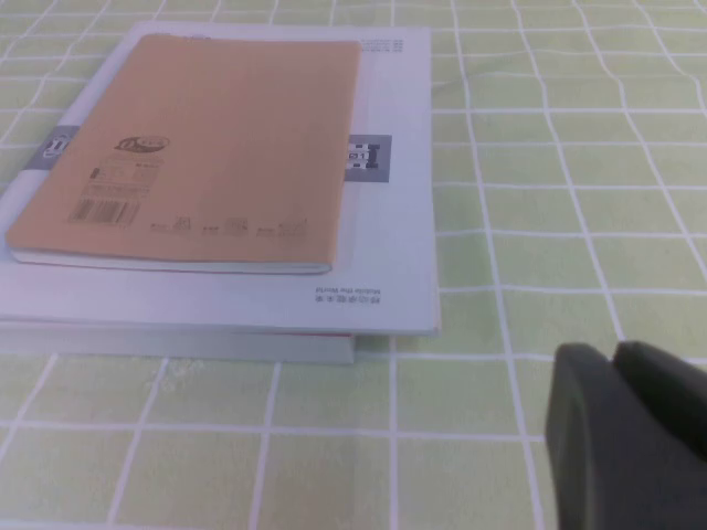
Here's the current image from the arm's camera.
Question: Which is more close to camera, the brown notebook near 200,145 or pixel 474,30?
Answer: The brown notebook near 200,145.

Question: Is the separation between pixel 34,460 and the camera under 11 cm?
Answer: No.

Question: How far does the camera sit from pixel 695,434?
Answer: 9.0 cm.

Question: Which is farther out, pixel 244,48 or pixel 296,402?
Answer: Pixel 244,48.

